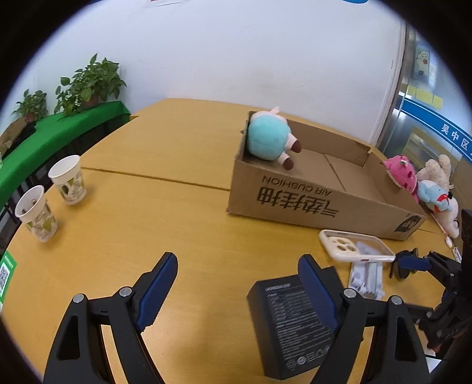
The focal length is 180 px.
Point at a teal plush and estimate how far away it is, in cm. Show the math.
Location: (268, 133)
Endpoints: (247, 130), (286, 142)
Size in pixels = √((286 − 247)² + (142 − 130)²) = 41 px
Real size ≈ 8.2 cm
Distance from the camera = focal length × real size ÷ size in pixels = 180 × 8.2 ÷ 41 = 36.0 cm
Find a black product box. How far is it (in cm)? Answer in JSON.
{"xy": [294, 341], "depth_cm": 11.3}
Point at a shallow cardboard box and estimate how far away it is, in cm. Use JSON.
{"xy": [345, 174], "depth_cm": 44.0}
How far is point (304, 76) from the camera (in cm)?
73.5
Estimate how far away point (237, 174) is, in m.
0.22
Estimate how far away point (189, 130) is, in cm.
49.5
